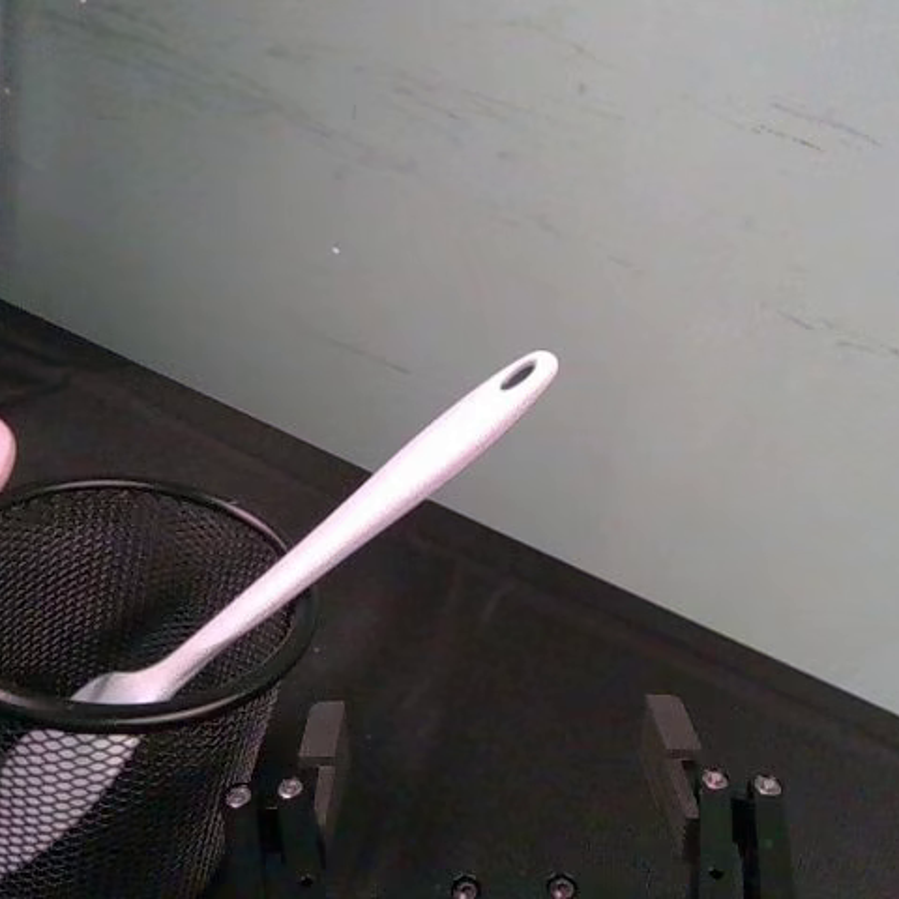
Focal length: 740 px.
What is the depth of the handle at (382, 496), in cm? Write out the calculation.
Real size: about 13.5 cm
Endpoints: (152, 681), (555, 359)
Apparent size = sqrt((555 - 152)^2 + (681 - 359)^2) = 516 px
Depth = focal length * real size / apparent size = 740 * 13.5 / 516 = 19.4 cm
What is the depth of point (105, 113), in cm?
75.6
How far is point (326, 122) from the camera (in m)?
0.69
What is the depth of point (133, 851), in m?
0.17
